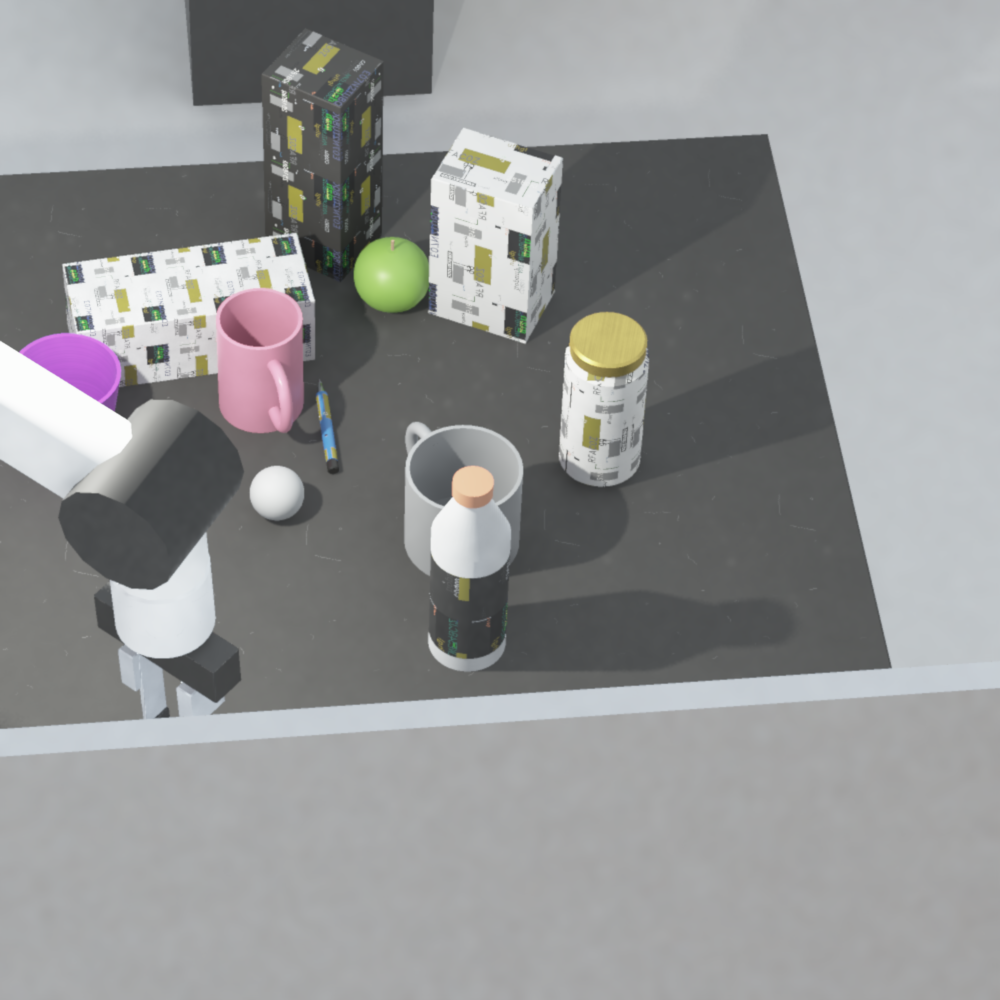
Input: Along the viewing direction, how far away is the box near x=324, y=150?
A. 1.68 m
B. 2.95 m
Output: B
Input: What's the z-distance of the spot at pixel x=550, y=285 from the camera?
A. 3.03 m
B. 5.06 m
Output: A
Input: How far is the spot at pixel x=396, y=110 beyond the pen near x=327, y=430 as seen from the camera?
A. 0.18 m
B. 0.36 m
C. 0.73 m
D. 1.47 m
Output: D
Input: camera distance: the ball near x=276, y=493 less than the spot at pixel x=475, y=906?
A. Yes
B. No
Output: B
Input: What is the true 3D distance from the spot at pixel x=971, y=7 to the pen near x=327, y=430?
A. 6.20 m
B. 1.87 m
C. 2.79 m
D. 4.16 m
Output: B
